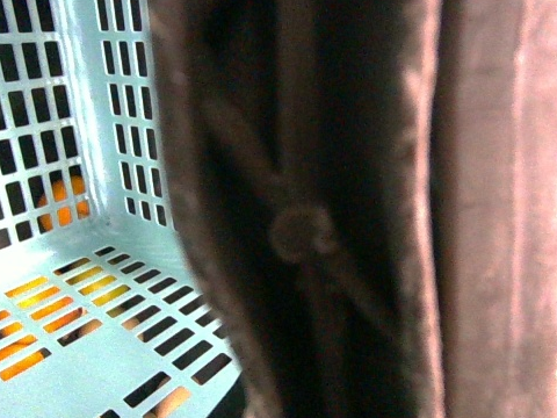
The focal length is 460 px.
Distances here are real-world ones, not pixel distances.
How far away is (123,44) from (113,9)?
2.3cm

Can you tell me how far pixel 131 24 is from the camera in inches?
11.02

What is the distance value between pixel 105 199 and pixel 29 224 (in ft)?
0.16

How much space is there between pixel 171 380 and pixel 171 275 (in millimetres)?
90

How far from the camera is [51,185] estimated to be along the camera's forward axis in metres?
0.32

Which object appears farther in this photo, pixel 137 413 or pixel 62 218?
pixel 62 218

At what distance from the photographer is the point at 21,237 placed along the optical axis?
0.31 meters

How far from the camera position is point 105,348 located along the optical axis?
25.5 cm

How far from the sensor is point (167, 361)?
0.24m

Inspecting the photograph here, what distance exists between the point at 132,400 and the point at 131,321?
0.06 m

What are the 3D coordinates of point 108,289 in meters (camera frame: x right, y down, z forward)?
(-0.107, 0.051, 0.301)

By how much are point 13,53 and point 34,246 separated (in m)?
0.12

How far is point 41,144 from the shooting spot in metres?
0.30

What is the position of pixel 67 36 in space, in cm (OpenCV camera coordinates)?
(-13.1, -10.8, 29.4)

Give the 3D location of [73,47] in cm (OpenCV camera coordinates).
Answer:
(-12.9, -10.2, 29.7)

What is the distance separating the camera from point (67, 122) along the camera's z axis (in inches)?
12.28

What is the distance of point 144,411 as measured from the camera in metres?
0.22

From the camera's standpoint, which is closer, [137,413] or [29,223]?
[137,413]

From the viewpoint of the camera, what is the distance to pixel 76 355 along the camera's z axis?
0.827ft

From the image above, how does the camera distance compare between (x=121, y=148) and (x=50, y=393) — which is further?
(x=121, y=148)

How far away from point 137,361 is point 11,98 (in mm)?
172
